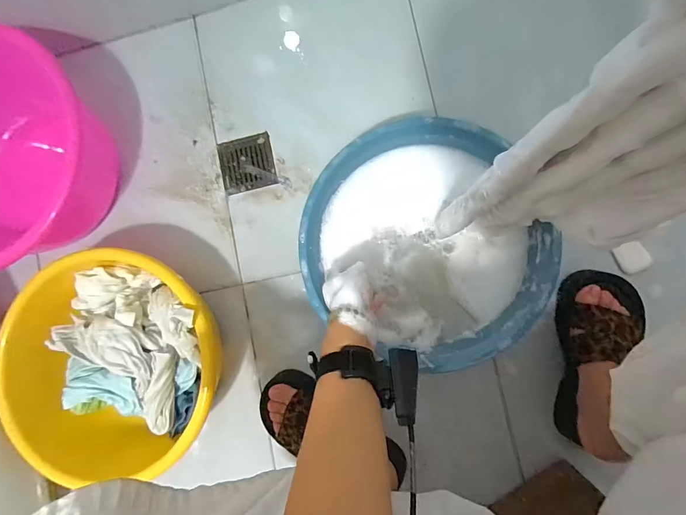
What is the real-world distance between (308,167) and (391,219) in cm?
19.0

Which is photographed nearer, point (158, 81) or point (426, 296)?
point (426, 296)

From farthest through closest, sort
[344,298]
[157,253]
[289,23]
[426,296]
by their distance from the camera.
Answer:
1. [157,253]
2. [289,23]
3. [426,296]
4. [344,298]

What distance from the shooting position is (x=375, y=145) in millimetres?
522

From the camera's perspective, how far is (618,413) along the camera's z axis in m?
0.371

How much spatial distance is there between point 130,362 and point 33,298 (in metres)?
0.182

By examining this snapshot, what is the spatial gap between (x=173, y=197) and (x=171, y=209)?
23mm

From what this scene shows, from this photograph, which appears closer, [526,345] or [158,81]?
[526,345]

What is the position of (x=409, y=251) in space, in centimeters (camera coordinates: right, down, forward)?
(10.1, -1.0, 55.1)

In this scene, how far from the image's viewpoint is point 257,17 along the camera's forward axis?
636 millimetres

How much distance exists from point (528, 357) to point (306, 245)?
398 millimetres

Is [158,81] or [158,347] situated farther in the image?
[158,81]

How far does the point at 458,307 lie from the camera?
20.96 inches

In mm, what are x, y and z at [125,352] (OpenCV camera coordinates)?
(-322, 140, 533)

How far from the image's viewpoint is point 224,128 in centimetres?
66.3

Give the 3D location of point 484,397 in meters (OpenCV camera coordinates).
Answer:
(0.229, 0.227, 0.586)

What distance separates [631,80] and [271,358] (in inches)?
23.47

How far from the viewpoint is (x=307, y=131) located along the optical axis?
25.07 inches

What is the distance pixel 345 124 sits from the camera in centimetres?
63.1

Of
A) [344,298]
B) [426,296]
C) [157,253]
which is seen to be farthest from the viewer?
[157,253]

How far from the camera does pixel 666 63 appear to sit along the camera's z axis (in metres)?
0.153

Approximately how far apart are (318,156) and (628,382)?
0.525 metres

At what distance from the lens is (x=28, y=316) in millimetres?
545
